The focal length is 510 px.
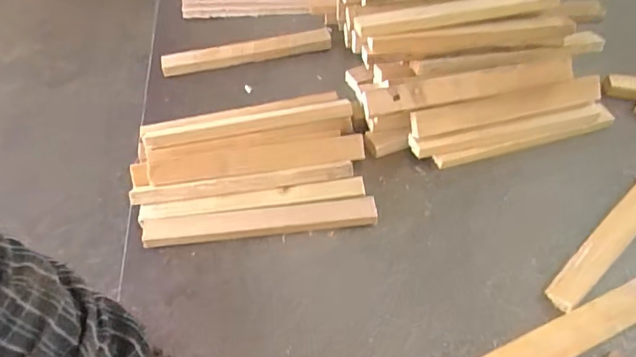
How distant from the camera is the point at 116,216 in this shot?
5.312 feet

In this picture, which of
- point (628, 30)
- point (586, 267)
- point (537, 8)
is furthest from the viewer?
point (628, 30)

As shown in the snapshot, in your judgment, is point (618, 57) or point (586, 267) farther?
point (618, 57)

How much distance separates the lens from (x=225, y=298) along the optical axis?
58.2cm

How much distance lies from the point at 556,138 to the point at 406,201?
26.1 centimetres

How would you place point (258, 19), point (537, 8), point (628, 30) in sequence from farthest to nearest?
point (628, 30), point (258, 19), point (537, 8)

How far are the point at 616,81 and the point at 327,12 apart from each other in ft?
1.63

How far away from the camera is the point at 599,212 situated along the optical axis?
2.171 feet

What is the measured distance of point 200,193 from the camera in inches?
25.72

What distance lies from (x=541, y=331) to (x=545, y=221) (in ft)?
0.55

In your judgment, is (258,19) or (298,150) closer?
(298,150)

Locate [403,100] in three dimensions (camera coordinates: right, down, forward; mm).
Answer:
(113, -104, 677)

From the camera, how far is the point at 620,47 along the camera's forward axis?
1.43 metres

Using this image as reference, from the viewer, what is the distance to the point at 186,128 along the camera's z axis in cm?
70.2

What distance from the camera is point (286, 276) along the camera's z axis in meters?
0.60

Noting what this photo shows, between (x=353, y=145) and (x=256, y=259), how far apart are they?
20.0 centimetres

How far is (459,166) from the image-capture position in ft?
2.35

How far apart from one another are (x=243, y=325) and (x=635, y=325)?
1.418ft

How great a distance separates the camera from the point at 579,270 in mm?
600

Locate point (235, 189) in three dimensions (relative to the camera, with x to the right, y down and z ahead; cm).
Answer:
(-10.6, 1.4, 65.5)

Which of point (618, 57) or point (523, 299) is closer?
point (523, 299)

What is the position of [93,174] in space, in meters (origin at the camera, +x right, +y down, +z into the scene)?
(-0.889, -0.015, 2.015)

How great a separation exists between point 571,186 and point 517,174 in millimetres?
72
